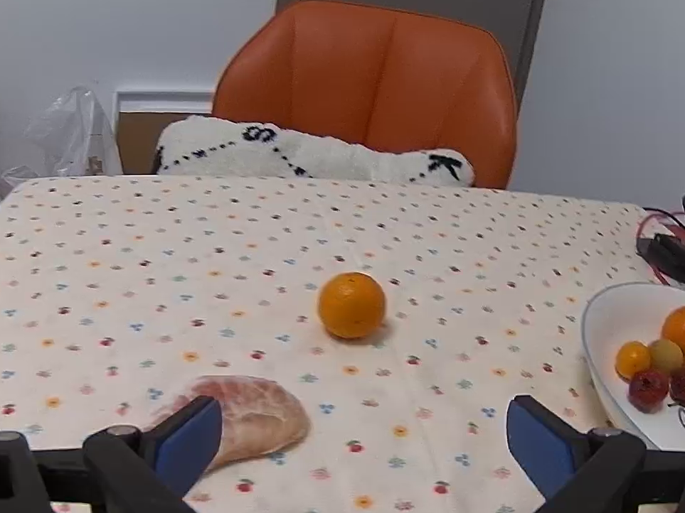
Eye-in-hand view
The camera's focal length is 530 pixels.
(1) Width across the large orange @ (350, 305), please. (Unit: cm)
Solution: 3.9 centimetres
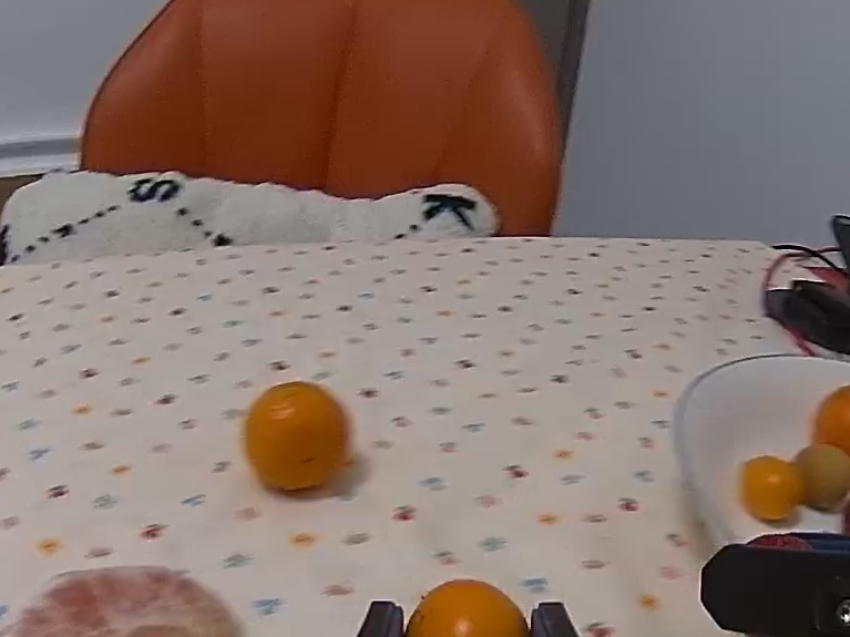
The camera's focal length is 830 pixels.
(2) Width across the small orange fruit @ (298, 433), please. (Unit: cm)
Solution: 3.7 centimetres
